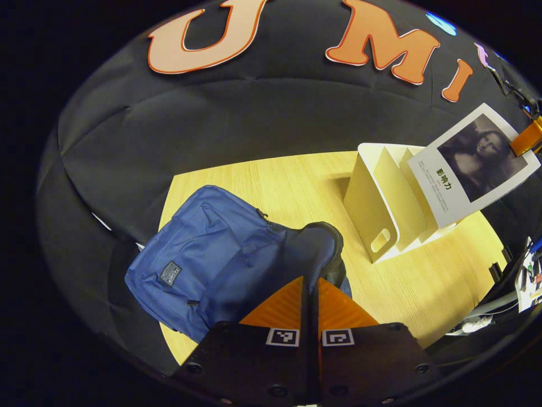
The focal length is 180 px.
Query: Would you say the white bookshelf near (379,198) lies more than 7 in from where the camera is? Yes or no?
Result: Yes
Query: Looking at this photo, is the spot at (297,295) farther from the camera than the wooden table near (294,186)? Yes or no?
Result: No
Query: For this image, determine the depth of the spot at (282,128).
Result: Roughly 19.0 in
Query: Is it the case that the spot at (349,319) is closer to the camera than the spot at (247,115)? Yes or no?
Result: Yes
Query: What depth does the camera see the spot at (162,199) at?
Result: Roughly 21.7 in
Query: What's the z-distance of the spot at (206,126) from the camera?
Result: Roughly 16.9 in
